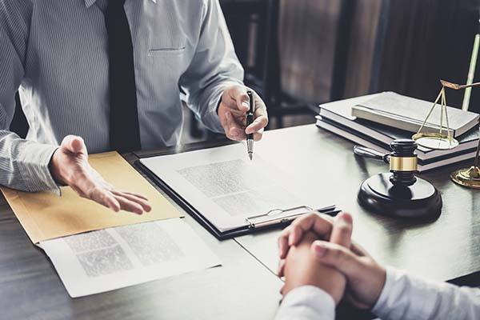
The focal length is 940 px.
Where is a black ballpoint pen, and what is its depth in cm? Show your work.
Pixel: (250, 122)
Edge pixels: (250, 90), (250, 159)
Size in pixels = 159 - 90 = 69 px
Actual size ≈ 13.3 cm
Distance from the camera = focal length × actual size / size in pixels = 940 × 13.3 / 69 = 181.2 cm
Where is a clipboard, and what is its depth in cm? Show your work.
Pixel: (250, 221)
Edge pixels: (134, 163), (335, 214)
Size in pixels = √((335 - 134)² + (214 - 163)²) = 207 px
Actual size ≈ 34.5 cm
Distance from the camera = focal length × actual size / size in pixels = 940 × 34.5 / 207 = 156.7 cm
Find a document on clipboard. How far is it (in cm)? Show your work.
Pixel: (230, 189)
Edge pixels: (141, 165), (331, 213)
Size in pixels = √((331 - 141)² + (213 - 165)²) = 196 px
Actual size ≈ 34.8 cm
Distance from the camera = focal length × actual size / size in pixels = 940 × 34.8 / 196 = 166.9 cm
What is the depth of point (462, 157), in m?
1.86
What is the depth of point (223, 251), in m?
1.48
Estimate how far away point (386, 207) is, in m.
1.61
